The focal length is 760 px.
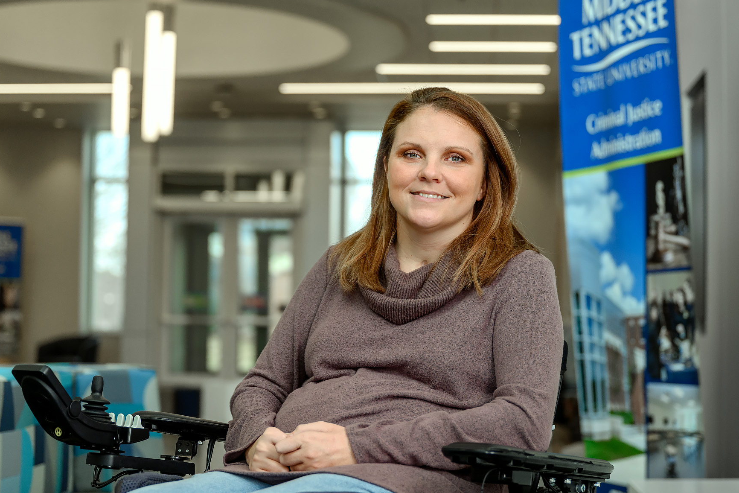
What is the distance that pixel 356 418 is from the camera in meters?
1.46

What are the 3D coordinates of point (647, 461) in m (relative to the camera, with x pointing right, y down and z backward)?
(1.12, 0.87, -3.04)

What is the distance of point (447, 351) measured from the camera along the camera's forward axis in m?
1.48

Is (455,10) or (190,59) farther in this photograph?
(190,59)

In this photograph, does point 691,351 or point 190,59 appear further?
point 190,59

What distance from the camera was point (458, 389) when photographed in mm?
1476

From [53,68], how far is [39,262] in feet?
14.7

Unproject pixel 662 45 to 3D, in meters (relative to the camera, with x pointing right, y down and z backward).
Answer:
(1.19, -0.81, -3.05)

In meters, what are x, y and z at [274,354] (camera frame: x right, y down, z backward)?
(-0.22, 0.25, -1.72)

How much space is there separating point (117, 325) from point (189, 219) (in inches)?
96.0

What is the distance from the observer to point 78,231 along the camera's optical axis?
11.8 metres

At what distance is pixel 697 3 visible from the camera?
4.23 meters

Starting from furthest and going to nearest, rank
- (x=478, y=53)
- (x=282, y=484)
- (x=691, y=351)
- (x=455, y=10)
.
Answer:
1. (x=478, y=53)
2. (x=455, y=10)
3. (x=691, y=351)
4. (x=282, y=484)

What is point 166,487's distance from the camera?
4.27 feet

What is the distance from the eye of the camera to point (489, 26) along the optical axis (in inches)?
275

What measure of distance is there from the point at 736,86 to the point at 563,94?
3.18 ft

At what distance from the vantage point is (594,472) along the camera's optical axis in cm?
138

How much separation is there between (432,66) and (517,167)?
6818 mm

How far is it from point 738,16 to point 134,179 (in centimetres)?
915

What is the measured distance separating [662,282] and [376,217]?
1695mm

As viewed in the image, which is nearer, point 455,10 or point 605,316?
point 605,316

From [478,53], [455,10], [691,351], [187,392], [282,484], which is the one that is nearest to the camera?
[282,484]

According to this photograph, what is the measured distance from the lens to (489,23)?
6894 millimetres
